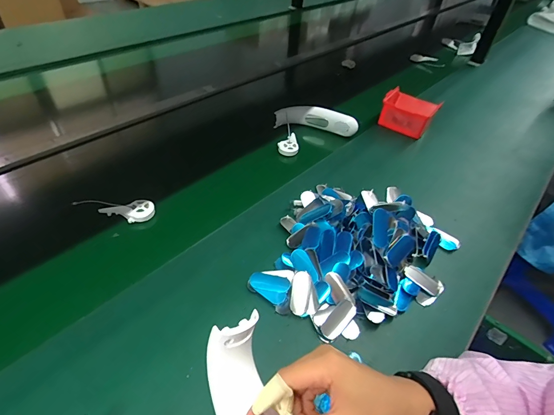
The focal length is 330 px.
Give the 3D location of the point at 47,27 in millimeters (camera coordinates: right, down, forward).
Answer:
(-1307, -1024, 1888)

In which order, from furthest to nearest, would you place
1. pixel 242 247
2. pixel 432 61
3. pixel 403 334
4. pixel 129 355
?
pixel 432 61 > pixel 242 247 > pixel 403 334 > pixel 129 355

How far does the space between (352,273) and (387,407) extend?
0.702 ft

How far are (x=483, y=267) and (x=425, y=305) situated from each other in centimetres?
14.1

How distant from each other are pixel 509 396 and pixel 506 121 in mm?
872

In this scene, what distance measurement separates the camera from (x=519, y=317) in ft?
3.872

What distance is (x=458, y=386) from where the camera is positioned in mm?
308

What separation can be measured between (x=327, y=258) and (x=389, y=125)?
48.2cm

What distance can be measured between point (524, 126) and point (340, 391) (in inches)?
40.01

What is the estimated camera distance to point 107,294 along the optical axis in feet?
1.760

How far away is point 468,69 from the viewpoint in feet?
3.844

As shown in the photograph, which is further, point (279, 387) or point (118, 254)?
point (118, 254)

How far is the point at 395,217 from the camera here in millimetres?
505

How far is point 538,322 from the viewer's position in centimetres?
115.7

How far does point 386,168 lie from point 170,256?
1.694 ft

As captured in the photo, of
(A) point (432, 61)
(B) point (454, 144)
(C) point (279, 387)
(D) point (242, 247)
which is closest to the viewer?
(C) point (279, 387)

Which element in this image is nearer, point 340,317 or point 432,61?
point 340,317

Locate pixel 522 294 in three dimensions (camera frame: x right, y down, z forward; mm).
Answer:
(849, 301, 1147)

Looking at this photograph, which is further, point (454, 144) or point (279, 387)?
point (454, 144)

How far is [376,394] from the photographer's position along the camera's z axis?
0.263m

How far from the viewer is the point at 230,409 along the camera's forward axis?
263 millimetres

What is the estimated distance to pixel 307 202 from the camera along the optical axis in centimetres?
58.6

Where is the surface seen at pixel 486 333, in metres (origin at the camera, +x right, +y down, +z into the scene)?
(0.411, 0.247, 0.650)
